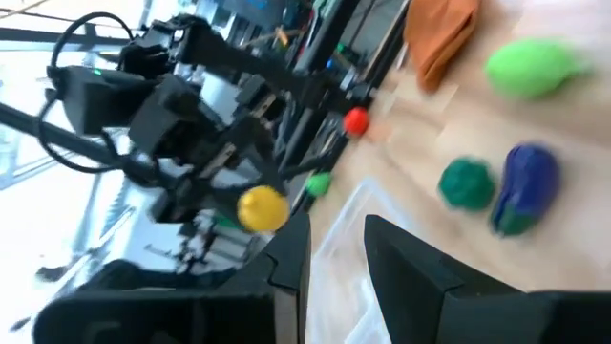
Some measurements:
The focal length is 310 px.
how far forward along the tool axis is the yellow toy lemon relative to the finger tips
Roughly is fine.
Answer:
149 millimetres
Along the gripper's pointing direction, would the light green fruit near column 531, row 65 lie beyond a 400 millimetres advance?
Answer:
No
How much should the claw move across and up or down to aim at the light green fruit near column 531, row 65? Roughly is fine.
Answer:
180 millimetres to the right / 51 millimetres up
sideways offset the yellow toy lemon vs gripper
Roughly is fine.
Answer:
45 millimetres to the left
